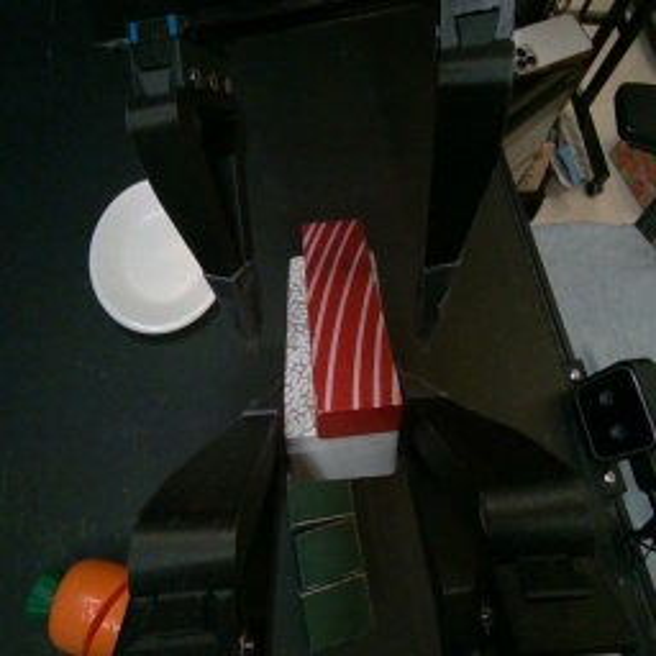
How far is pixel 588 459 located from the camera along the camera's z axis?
277 mm

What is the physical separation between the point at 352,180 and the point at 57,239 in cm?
21.8

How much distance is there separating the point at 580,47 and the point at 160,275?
78.9cm

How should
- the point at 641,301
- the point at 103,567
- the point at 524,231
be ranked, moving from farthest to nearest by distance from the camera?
the point at 641,301 > the point at 524,231 > the point at 103,567

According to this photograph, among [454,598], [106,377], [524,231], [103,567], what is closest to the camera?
[454,598]

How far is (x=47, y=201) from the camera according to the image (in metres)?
0.286

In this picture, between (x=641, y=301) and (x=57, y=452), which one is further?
(x=641, y=301)

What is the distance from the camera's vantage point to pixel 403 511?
0.254 m

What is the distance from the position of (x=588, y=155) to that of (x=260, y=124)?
4.389 feet

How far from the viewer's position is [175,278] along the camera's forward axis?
0.906 ft

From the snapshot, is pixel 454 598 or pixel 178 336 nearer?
pixel 454 598

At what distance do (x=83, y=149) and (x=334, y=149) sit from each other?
19.3cm

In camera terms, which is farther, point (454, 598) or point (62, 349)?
point (62, 349)

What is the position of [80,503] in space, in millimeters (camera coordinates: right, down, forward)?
(-145, 76, 233)

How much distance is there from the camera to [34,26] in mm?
331

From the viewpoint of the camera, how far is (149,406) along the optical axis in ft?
0.831

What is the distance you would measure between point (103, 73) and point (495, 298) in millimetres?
343

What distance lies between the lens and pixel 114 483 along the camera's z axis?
0.238 metres

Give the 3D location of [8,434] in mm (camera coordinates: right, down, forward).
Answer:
(-192, 47, 239)

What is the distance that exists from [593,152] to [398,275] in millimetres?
1309

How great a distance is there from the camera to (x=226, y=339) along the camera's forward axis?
272mm

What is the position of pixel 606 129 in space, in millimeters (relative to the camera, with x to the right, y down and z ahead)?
(985, -539, 1416)

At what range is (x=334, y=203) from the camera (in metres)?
0.314
